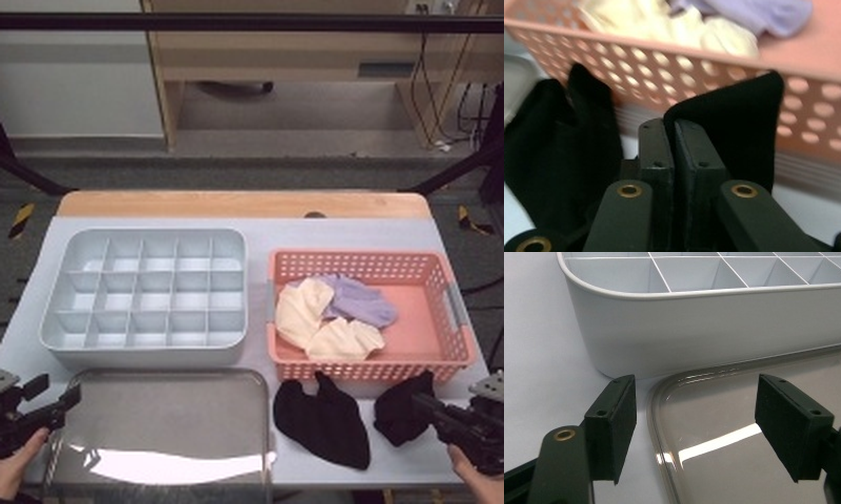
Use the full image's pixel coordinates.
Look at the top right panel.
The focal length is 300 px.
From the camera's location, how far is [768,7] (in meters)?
0.252

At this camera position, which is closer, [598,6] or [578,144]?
[578,144]

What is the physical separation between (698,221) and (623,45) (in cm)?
12.9

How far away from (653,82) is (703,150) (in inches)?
4.88

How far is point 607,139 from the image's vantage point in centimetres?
21.0

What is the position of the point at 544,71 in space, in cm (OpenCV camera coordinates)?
(-11.8, -5.0, 26.1)

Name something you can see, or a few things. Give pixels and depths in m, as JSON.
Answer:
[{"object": "basket", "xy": [830, 107], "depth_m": 0.156}, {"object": "black sock", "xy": [736, 124], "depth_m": 0.126}]

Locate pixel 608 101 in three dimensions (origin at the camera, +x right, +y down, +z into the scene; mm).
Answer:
(-51, -19, 230)

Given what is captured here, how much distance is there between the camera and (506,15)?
21.7cm

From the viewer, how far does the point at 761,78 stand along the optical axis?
0.116 metres

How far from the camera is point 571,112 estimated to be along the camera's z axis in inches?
9.34

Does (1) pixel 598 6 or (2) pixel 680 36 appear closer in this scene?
(2) pixel 680 36

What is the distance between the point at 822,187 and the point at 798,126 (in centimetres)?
4.4

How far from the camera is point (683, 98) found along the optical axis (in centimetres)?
20.5

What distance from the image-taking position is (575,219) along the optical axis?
0.621ft

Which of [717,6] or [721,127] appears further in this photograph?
[717,6]

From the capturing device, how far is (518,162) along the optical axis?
0.721ft

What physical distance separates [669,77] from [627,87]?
47 mm
